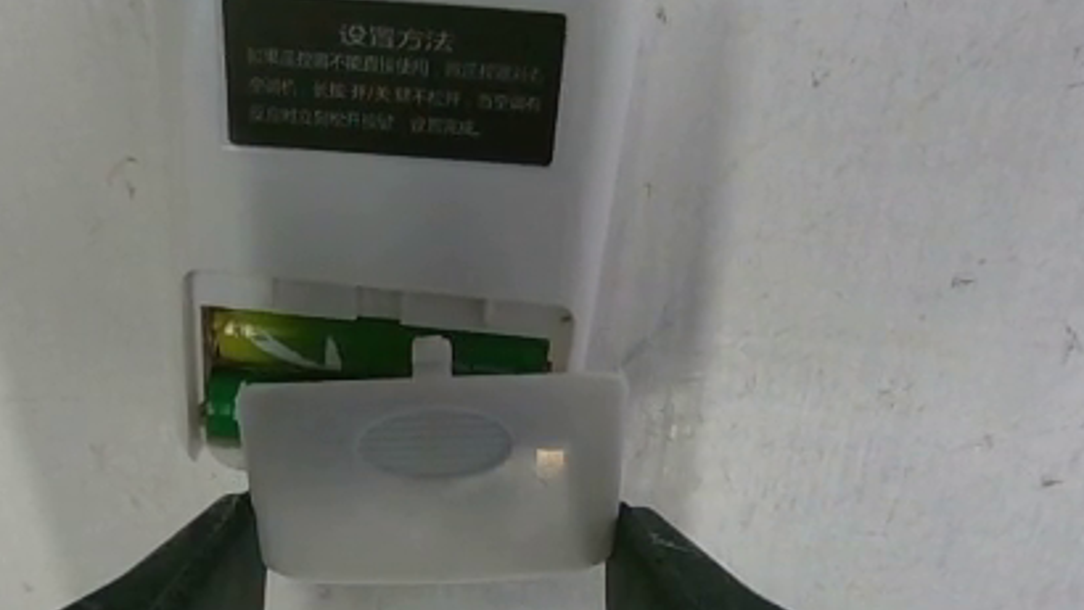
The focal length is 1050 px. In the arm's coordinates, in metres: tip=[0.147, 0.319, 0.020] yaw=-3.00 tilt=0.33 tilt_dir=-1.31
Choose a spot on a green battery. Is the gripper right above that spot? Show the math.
Green battery: pixel (281, 344)
Going straight down, the gripper lands at: (436, 520)
Error right in the image ≈ -0.020 m
Error up in the image ≈ 0.029 m
Image right, in the arm's axes = (cos(yaw), sin(yaw)) = (cos(-3.00), sin(-3.00)) = (-0.990, -0.141)
Image up, in the arm's axes = (-sin(yaw), cos(yaw)) = (0.141, -0.990)
Move = error right × image right + error up × image up = -0.020 × (-0.990, -0.141) + 0.029 × (0.141, -0.990) = (0.024, -0.026) m
Goal = tip + move = (0.147, 0.319) + (0.024, -0.026) = (0.171, 0.293) m
Distance to move = √(0.024² + (-0.026)²) = 0.035 m
Lined up (within 0.02 m)? 0.035 ≥ 0.02, so no
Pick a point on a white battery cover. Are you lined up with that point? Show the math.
White battery cover: pixel (437, 460)
Going straight down, the gripper lands at: (436, 520)
Error right in the image ≈ 0.000 m
Error up in the image ≈ 0.016 m
Image right, in the arm's axes = (cos(yaw), sin(yaw)) = (cos(-3.00), sin(-3.00)) = (-0.990, -0.141)
Image up, in the arm's axes = (-sin(yaw), cos(yaw)) = (0.141, -0.990)
Move = error right × image right + error up × image up = 0.000 × (-0.990, -0.141) + 0.016 × (0.141, -0.990) = (0.002, -0.016) m
Goal = tip + move = (0.147, 0.319) + (0.002, -0.016) = (0.149, 0.303) m
Distance to move = √(0.002² + (-0.016)²) = 0.016 m
Lined up (within 0.02 m)? 0.016 < 0.02, so yes
